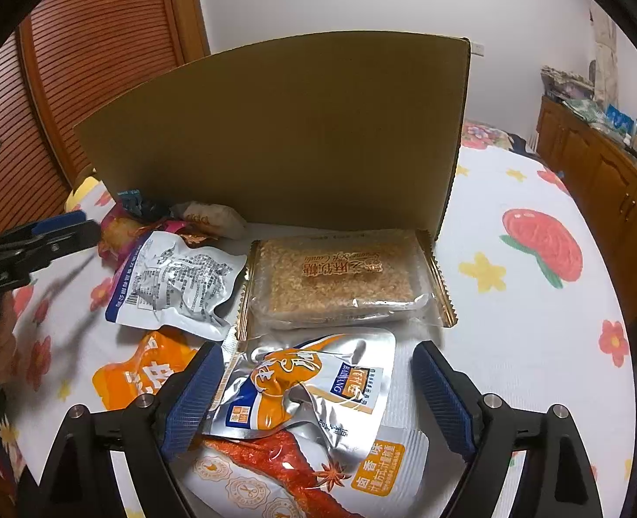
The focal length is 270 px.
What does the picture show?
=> Black gripper jaws reach toward packaged snacks in front of a brown cardboard panel on a table with a white patterned cloth.
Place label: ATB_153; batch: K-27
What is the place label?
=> The place label is ATB_153.
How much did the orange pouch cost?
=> The photo can't tell me what the orange pouch cost.
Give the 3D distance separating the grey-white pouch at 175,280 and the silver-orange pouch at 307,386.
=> 9.5 cm
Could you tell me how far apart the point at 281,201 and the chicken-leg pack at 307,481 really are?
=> 15.3 cm
